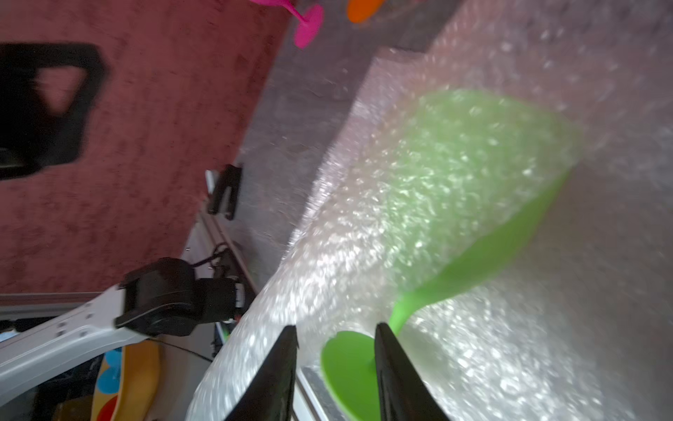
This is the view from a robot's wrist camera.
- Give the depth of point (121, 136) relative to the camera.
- That's 47.4 centimetres.
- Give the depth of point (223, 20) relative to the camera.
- That's 49.6 centimetres.
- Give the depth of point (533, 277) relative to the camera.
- That's 14.9 centimetres.
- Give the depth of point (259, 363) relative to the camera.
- That's 23.1 centimetres.
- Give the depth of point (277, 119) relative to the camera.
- That's 43.9 centimetres.
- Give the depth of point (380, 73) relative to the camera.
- That's 24.9 centimetres.
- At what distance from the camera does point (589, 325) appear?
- It's 13.1 centimetres away.
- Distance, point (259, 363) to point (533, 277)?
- About 23.8 centimetres.
